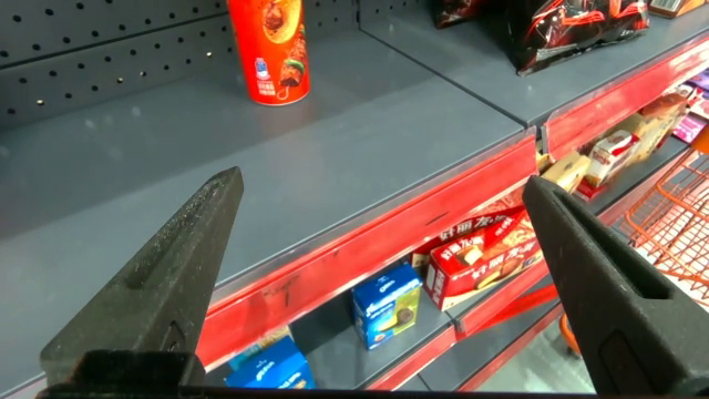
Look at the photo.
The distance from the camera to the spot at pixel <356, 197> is 274 mm.
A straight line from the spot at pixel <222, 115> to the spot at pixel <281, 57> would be 84 mm long.
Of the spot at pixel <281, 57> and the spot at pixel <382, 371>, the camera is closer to the spot at pixel <281, 57>.
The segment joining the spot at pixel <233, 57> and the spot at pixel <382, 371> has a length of 509 mm.
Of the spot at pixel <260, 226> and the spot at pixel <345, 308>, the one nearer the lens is the spot at pixel <260, 226>.
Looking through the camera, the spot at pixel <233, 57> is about 431 mm away.
